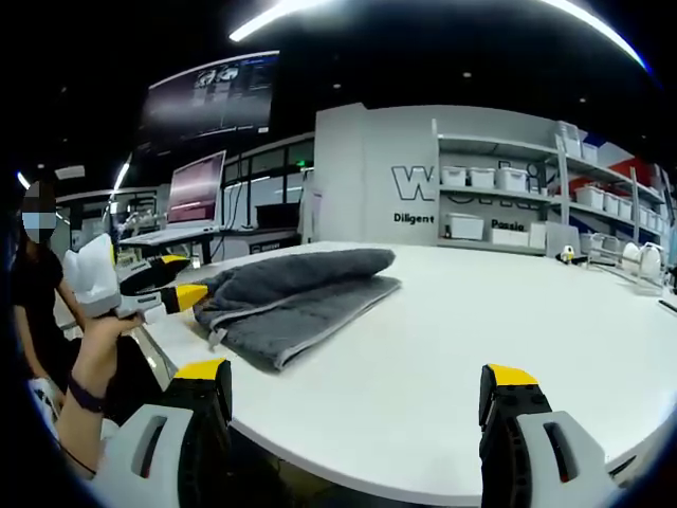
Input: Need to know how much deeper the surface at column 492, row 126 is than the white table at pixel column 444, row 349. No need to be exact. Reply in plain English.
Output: Around 1.91 m deeper.
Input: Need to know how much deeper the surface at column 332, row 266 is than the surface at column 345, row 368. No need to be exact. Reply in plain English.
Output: Around 0.18 m deeper.
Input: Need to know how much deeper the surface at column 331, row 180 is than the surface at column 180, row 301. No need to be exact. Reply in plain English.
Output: Around 2.68 m deeper.
